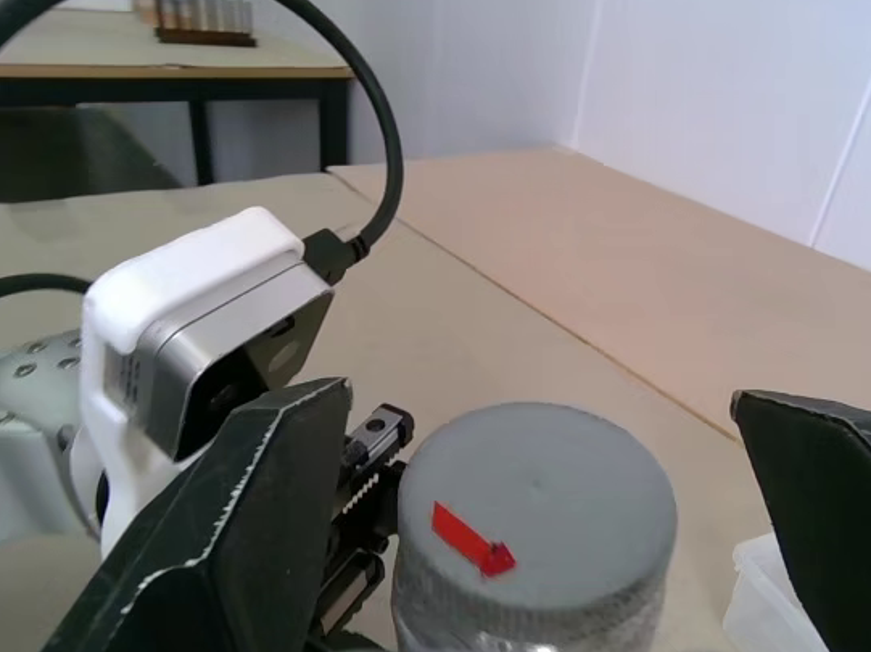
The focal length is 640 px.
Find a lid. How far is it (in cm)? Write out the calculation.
Position in the image: (536, 517)
Edge pixels: (401, 506), (675, 506)
Size in the image = 675 - 401 = 274 px
True size ≈ 4.4 cm
Distance = focal length · true size / size in the image = 640 · 4.4 / 274 = 10.3 cm
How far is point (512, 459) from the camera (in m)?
0.099
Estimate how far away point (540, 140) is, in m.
0.931
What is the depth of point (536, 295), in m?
0.514
